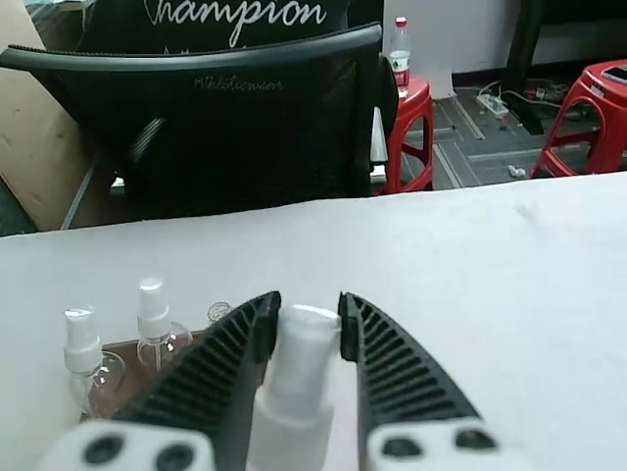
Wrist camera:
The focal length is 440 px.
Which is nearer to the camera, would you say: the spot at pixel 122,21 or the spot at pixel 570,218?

spot at pixel 570,218

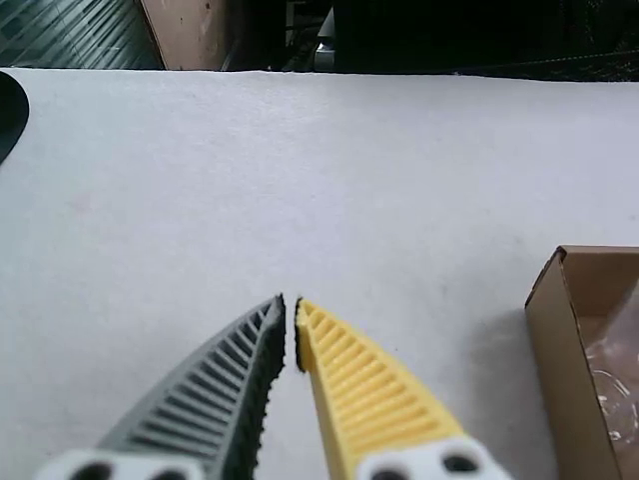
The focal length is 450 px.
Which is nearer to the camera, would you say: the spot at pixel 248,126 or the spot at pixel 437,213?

spot at pixel 437,213

